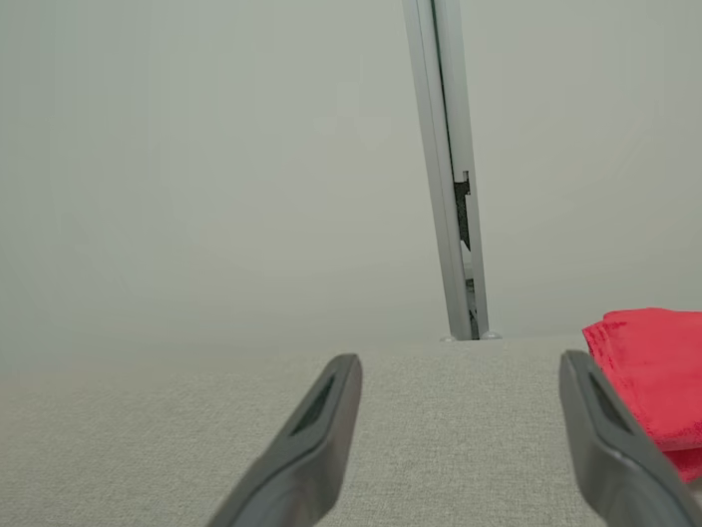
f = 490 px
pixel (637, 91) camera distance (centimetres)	59.7
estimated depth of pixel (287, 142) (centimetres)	76.5
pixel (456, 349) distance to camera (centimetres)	46.1
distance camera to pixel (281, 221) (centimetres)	80.8
